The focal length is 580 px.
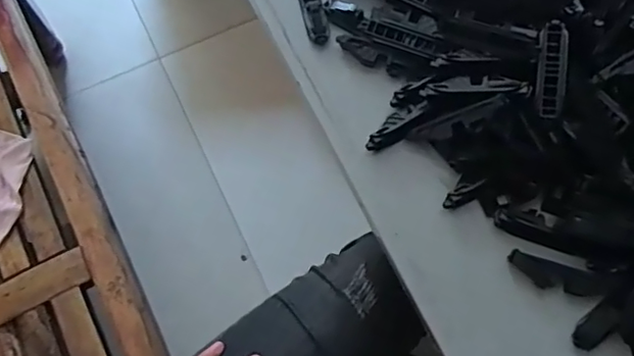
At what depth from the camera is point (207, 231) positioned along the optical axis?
1071mm

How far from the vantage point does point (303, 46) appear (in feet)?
1.709

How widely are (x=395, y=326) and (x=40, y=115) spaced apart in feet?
1.883

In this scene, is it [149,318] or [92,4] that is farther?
[92,4]

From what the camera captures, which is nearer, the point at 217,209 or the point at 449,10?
the point at 449,10

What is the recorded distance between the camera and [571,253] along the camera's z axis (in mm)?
431

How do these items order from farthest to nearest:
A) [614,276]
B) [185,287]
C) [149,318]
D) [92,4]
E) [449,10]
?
[92,4]
[185,287]
[149,318]
[449,10]
[614,276]

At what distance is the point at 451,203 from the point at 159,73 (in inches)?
35.01

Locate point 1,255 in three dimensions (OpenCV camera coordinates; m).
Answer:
(-0.408, 0.100, 0.739)

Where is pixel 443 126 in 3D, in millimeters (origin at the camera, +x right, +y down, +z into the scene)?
(100, -40, 456)

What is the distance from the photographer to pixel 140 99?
1.174 metres

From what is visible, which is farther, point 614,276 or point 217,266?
point 217,266

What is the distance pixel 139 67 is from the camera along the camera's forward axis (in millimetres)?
1199

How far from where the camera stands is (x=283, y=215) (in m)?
1.093

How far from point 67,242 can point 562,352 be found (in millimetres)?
597

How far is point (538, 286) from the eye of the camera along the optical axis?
429 millimetres

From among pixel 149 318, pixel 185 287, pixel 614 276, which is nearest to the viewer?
pixel 614 276

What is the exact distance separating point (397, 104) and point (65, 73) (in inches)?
37.33

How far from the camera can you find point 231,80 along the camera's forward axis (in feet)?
3.808

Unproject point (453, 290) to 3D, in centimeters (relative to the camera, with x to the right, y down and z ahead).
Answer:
(10.3, 8.4, 43.5)

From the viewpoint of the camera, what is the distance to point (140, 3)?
1.282m

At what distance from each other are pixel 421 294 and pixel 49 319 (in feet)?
1.608

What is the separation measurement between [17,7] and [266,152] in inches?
19.37
